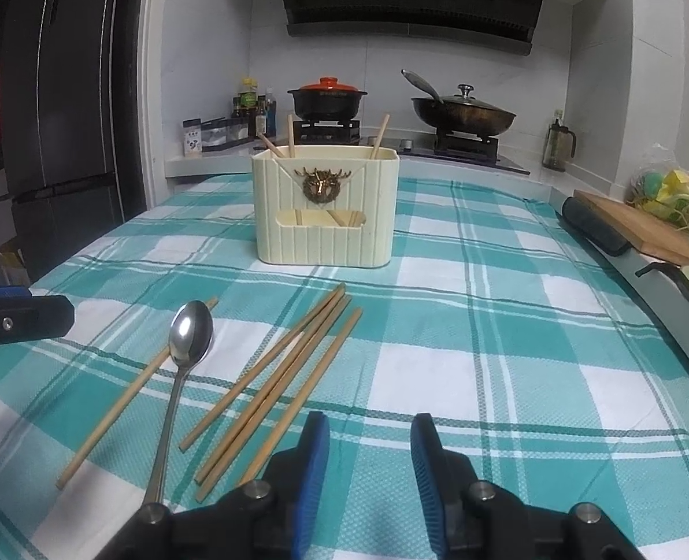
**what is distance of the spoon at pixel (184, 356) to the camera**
Depth: 25.1 cm.

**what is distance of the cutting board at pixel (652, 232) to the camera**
Depth: 40.5 cm.

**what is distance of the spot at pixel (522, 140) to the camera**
Depth: 117.9 cm.

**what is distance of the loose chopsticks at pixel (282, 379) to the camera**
Depth: 23.8 cm.

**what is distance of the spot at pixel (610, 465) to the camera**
Depth: 16.1 cm.

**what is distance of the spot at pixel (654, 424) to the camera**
Depth: 18.3 cm.

